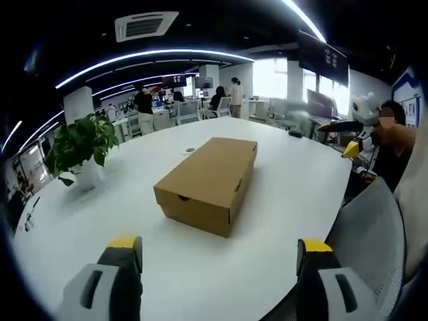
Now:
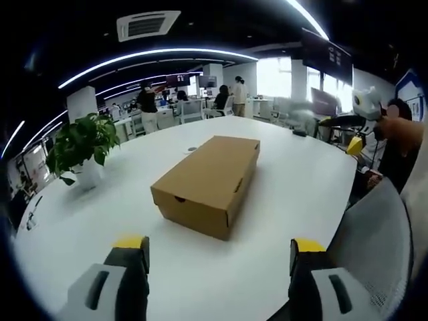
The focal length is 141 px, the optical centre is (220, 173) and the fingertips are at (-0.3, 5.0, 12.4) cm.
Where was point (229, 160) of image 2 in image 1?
[228, 162]
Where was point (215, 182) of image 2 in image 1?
[216, 182]
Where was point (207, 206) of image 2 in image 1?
[210, 204]
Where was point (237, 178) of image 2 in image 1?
[237, 178]
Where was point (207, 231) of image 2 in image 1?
[209, 228]
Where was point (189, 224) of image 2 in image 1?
[192, 222]
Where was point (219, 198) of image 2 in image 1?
[221, 197]
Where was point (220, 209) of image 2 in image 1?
[223, 207]
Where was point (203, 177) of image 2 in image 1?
[204, 177]
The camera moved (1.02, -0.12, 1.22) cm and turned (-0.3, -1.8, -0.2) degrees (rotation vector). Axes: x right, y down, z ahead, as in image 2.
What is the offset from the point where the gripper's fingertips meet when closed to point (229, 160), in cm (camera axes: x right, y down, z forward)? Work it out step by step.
Match in image 1: (228, 162)
Lens distortion: small
Without the rotation = (228, 162) rotated by (0.3, 1.8, 0.2) degrees = (232, 161)
Shift in x = 232 - 229 = 3 px, too small to triangulate
Estimated depth ≈ 31.0 cm
Right of the camera = (x - centre x) * depth / focal length = (229 - 220) * 31.0 / 141 = 2.0 cm
Down from the camera = (y - centre y) * depth / focal length = (160 - 173) * 31.0 / 141 = -2.9 cm
Offset = (right, down, depth) - fingertips = (2.0, -2.9, 31.0) - (-0.3, 5.0, 12.4) = (2.3, -7.9, 18.6) cm
If I closed now, would that point be between the fingertips? no
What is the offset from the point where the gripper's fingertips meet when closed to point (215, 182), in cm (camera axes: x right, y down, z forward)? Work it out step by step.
Match in image 1: (216, 182)
Lens distortion: small
Without the rotation = (216, 182) rotated by (0.3, 1.8, 0.2) degrees = (220, 181)
Shift in x = 220 - 215 = 5 px, too small to triangulate
Estimated depth ≈ 24.7 cm
Right of the camera = (x - centre x) * depth / focal length = (215 - 220) * 24.7 / 141 = -0.9 cm
Down from the camera = (y - centre y) * depth / focal length = (182 - 173) * 24.7 / 141 = 1.6 cm
Offset = (right, down, depth) - fingertips = (-0.9, 1.6, 24.7) - (-0.3, 5.0, 12.4) = (-0.6, -3.4, 12.3) cm
If I closed now, would that point be between the fingertips? no
